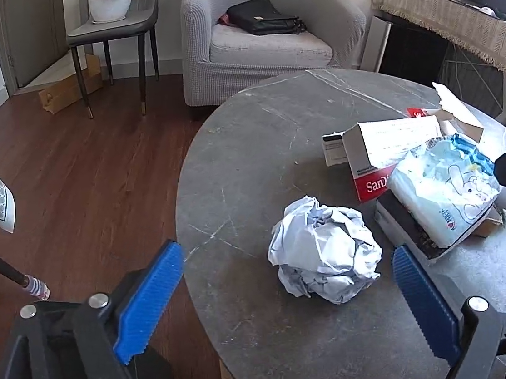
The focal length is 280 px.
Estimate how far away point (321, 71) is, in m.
0.378
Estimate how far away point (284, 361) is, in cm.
10.5
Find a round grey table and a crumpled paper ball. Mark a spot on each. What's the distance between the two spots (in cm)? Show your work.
Round grey table: at (270, 147), depth ~ 22.6 cm
Crumpled paper ball: at (325, 249), depth ~ 11.6 cm
Gap across the image ~ 5.9 cm
Depth gap = 22.6 - 11.6 = 11.0 cm
Straight-line distance = sqrt(gap across the image**2 + depth gap**2) = sqrt(5.9**2 + 11.0**2) = 12.5 cm
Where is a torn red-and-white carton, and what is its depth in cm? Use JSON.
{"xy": [384, 156], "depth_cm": 17.0}
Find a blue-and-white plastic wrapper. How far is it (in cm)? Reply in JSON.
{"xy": [443, 192], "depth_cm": 14.3}
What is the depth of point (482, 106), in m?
1.261
